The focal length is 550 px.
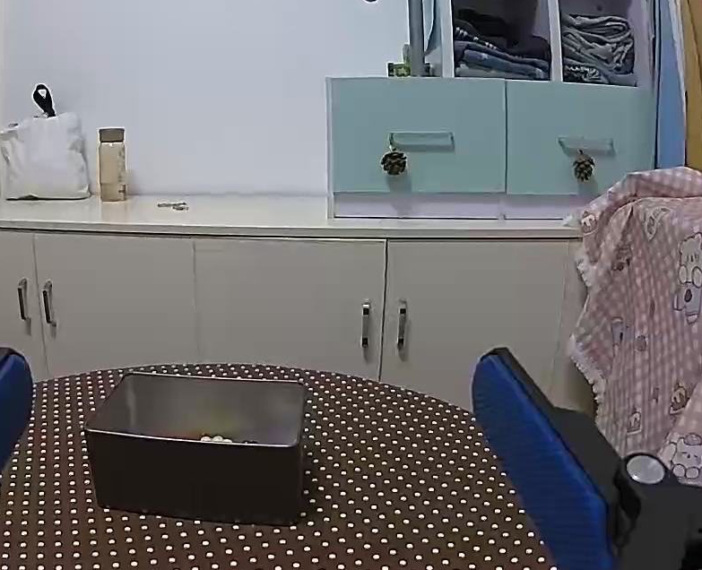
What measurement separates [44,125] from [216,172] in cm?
51.1

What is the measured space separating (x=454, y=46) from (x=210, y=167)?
28.76 inches

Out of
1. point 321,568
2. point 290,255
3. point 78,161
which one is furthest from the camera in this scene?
point 78,161

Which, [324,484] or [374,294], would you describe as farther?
[374,294]

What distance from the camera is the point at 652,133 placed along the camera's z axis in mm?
1063

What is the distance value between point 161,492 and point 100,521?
0.048 meters

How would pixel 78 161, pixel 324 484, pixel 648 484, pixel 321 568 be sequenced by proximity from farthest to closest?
pixel 78 161 → pixel 324 484 → pixel 321 568 → pixel 648 484

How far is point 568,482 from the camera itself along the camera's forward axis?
0.292ft

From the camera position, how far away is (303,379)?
56.7 cm

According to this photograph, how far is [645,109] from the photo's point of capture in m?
1.053

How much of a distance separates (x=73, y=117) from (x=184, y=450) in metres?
1.351

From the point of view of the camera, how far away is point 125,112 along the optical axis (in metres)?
1.397

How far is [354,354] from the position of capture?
1.102 meters

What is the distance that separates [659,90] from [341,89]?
70.1 centimetres

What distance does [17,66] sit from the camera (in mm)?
1366

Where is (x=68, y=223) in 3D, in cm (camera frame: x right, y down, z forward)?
(-58.2, -11.6, 104.6)

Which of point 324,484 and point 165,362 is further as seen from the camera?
point 165,362

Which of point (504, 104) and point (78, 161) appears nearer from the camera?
point (504, 104)

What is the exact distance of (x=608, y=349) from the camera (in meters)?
1.033

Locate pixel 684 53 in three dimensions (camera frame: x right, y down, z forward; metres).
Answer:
(0.739, -0.444, 0.962)

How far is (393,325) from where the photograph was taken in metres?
1.087

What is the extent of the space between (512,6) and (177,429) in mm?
1286

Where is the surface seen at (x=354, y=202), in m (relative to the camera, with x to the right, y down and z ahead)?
(0.008, -0.167, 1.124)
